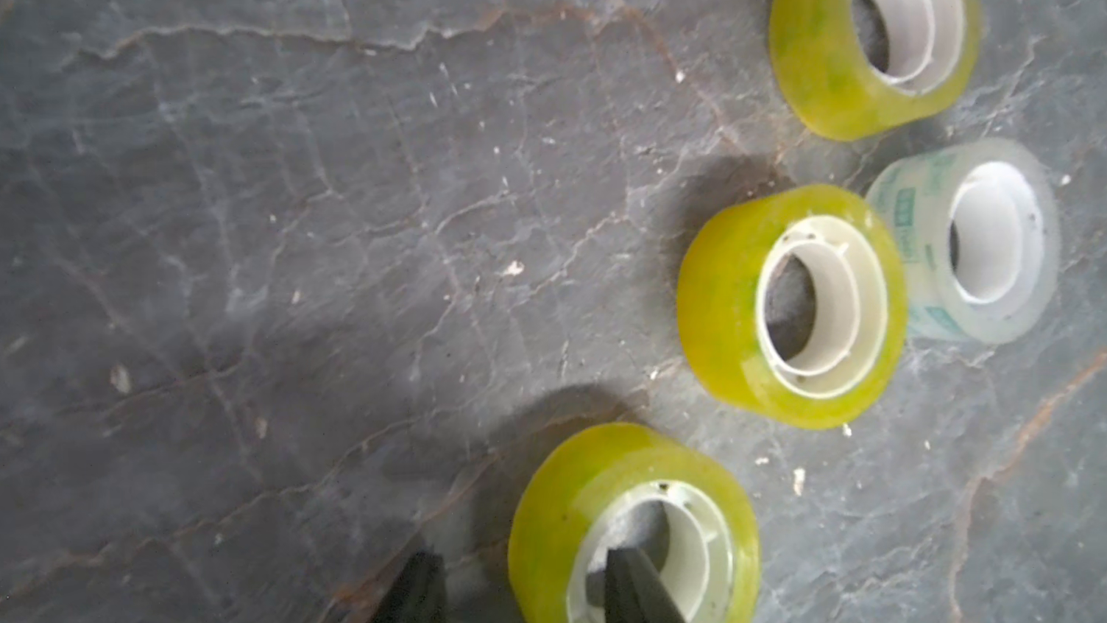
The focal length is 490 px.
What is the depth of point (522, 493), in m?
0.103
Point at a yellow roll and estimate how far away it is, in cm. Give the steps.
Location: (816, 225)
Edges: (763, 199), (826, 427)
Span in the image = sqrt((826 - 763)**2 + (427 - 199)**2) = 237 px
Actual span ~ 4.7 cm
Distance from the camera = focal length * actual span / span in the image = 490 * 4.7 / 237 = 9.7 cm
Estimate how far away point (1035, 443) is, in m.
0.151
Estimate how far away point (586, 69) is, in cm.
10.6
